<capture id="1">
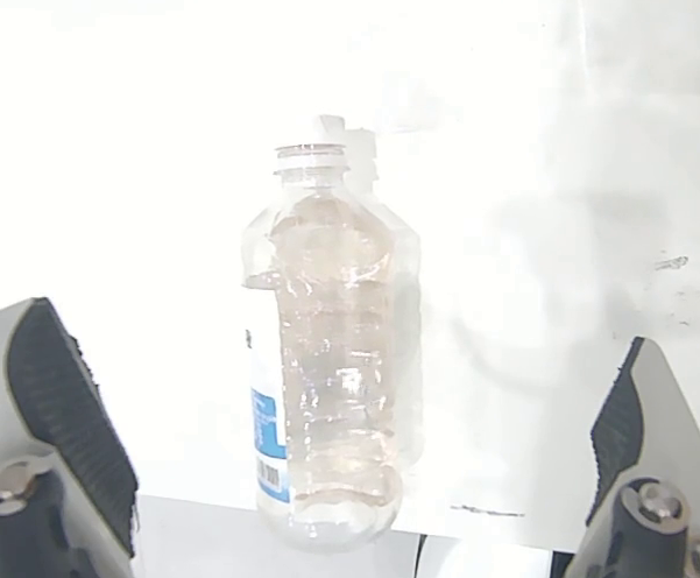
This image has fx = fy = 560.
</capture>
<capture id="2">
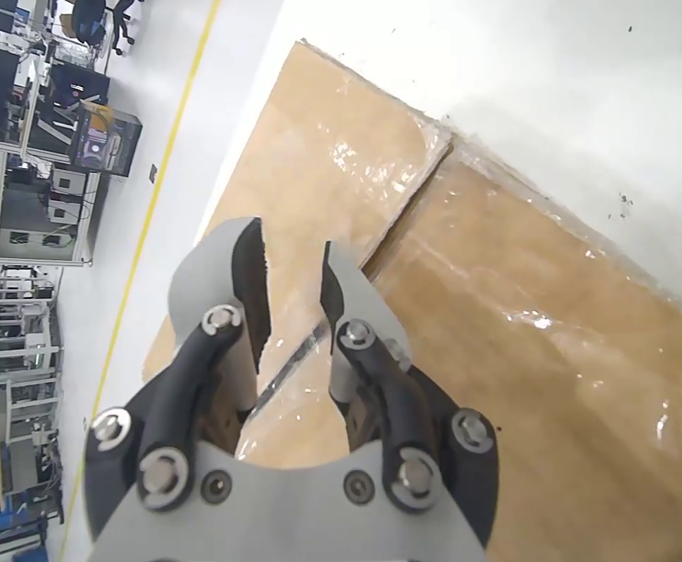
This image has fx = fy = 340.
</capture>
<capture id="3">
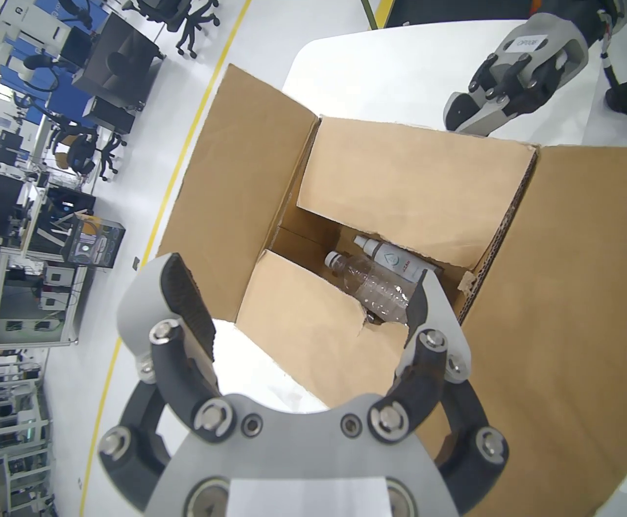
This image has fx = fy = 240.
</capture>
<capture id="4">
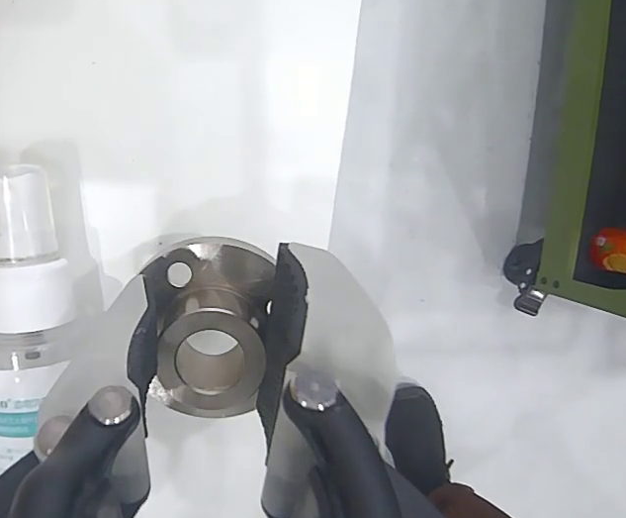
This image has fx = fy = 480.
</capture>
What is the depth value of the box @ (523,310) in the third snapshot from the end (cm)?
10.9 cm

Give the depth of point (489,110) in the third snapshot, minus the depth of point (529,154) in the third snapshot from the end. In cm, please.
-5.0 cm

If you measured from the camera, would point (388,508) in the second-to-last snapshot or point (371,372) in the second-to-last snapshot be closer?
point (388,508) in the second-to-last snapshot

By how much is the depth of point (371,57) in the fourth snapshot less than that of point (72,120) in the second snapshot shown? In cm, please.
150.1 cm

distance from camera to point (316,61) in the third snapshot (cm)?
53.9 cm

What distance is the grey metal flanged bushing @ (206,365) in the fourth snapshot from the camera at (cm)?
12.2 cm

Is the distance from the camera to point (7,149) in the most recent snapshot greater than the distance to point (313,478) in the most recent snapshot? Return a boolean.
true

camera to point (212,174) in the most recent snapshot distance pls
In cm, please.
15.4 cm

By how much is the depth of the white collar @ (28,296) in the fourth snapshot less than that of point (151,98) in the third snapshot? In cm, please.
253.6 cm

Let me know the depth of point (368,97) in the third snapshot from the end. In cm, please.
14.3 cm

